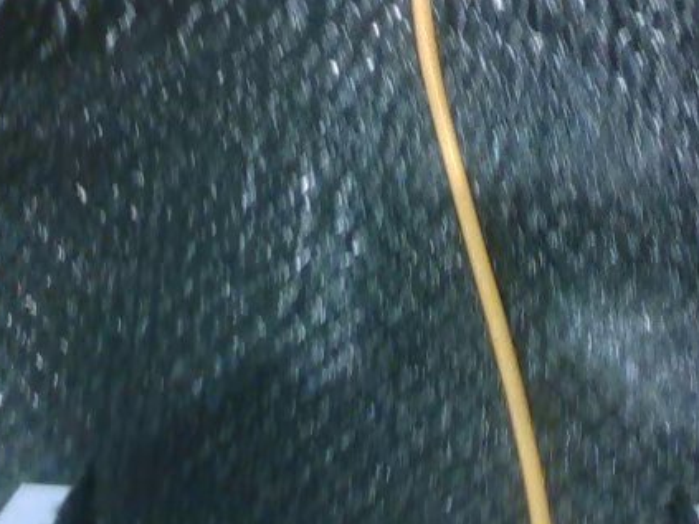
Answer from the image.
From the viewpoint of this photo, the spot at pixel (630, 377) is 31 centimeters away.
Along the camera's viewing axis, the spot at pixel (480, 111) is 32 centimeters out.
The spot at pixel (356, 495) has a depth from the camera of 31 centimeters.
